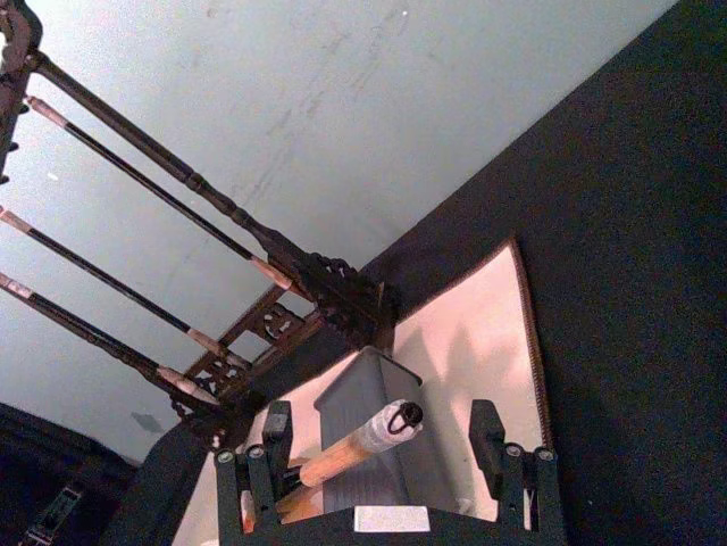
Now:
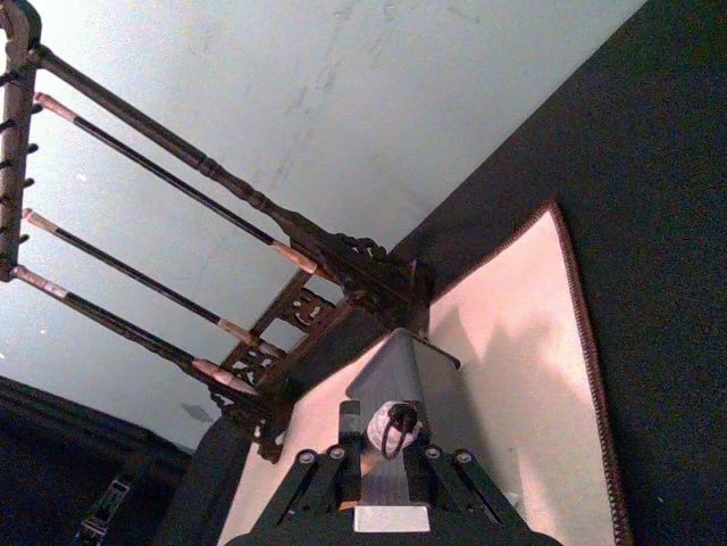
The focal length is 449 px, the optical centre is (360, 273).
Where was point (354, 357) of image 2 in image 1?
[319, 372]
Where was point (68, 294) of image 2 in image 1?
[33, 294]
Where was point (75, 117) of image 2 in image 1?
[66, 123]
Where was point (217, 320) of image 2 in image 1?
[187, 329]
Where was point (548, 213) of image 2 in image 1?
[507, 248]
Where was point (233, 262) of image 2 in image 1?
[202, 272]
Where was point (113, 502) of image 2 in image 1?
[61, 510]
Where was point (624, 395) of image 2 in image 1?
[565, 413]
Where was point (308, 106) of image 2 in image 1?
[290, 129]
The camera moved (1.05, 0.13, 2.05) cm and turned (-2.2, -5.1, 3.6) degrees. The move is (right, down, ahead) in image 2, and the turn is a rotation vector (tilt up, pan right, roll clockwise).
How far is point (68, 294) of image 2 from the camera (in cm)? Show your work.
Match in image 1: (33, 294)
Lens distortion: small
Without the rotation = (33, 294) rotated by (2.2, 5.1, -3.6) degrees = (92, 294)
Disparity in x = 92 - 68 = 24 px
Pixels from centre = 92 - 360 = -268 px
Depth = (focal length * move right - pixels from centre * move ahead) / disparity = (449 * 1.05 - (-268) * 2.05) / 24 = (471.45 - (-549.4)) / 24 = 1020.85 / 24 = 42.5 cm
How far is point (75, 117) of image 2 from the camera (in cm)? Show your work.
Match in image 1: (66, 123)
Lens distortion: small
Without the rotation = (66, 123) rotated by (2.2, 5.1, -3.6) degrees = (108, 129)
Disparity in x = 108 - 75 = 33 px
Pixels from centre = 108 - 360 = -252 px
Depth = (focal length * move right - pixels from centre * move ahead) / disparity = (449 * 1.05 - (-252) * 2.05) / 33 = (471.45 - (-516.6)) / 33 = 988.05 / 33 = 29.9 cm
